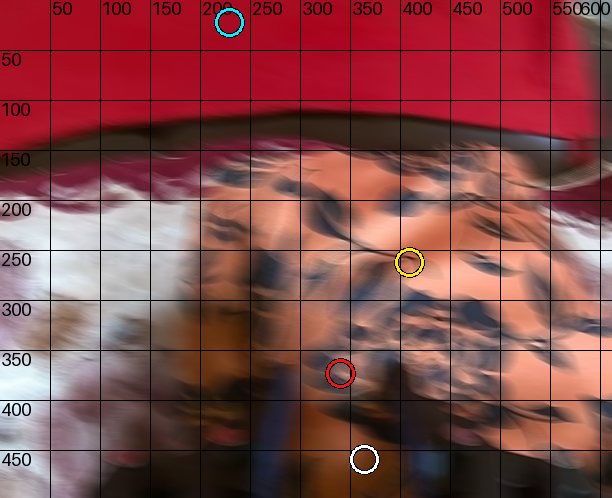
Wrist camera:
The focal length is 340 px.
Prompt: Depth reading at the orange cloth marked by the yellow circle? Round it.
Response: It's 14 centimeters away.

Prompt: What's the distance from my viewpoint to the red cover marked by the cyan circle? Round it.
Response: Looks like 32 centimeters.

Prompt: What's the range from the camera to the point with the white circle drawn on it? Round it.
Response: Depth: 9 centimeters.

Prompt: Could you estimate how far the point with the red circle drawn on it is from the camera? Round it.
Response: About 11 centimeters from the camera.

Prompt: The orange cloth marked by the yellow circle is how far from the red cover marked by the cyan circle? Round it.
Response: Roughly 36 centimeters.

